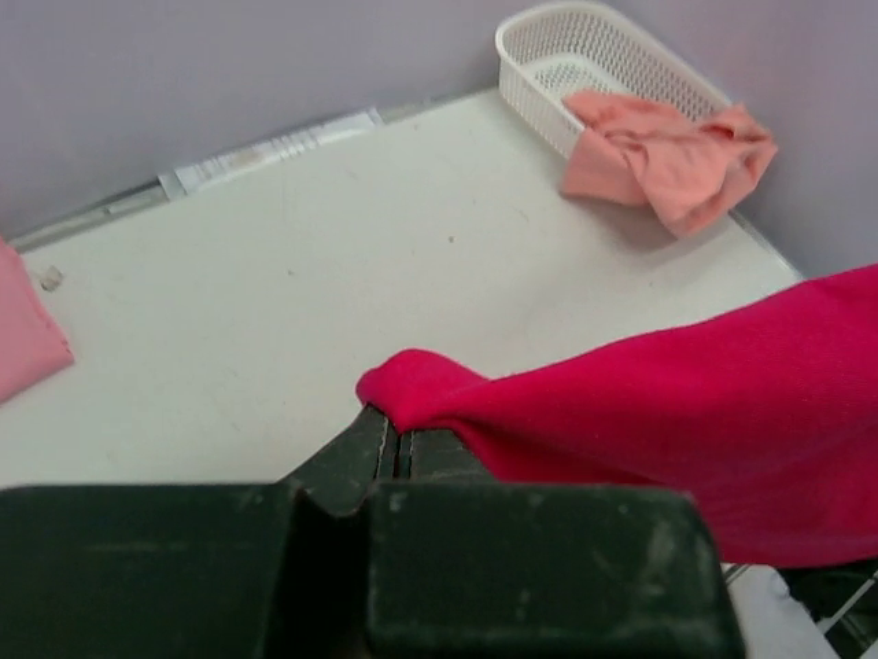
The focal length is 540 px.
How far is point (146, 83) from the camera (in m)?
0.593
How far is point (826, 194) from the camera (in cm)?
70.6
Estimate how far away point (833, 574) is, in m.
0.550
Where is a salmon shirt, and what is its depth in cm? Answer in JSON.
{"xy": [666, 158], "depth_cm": 64.5}
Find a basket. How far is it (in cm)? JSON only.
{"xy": [604, 55], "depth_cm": 87.3}
